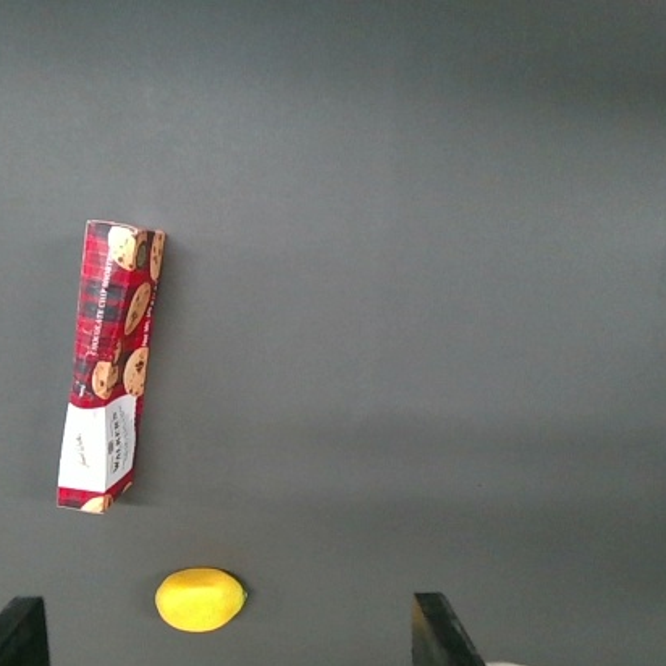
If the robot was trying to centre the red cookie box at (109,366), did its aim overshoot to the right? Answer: Yes.
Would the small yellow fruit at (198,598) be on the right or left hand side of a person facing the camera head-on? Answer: Right.
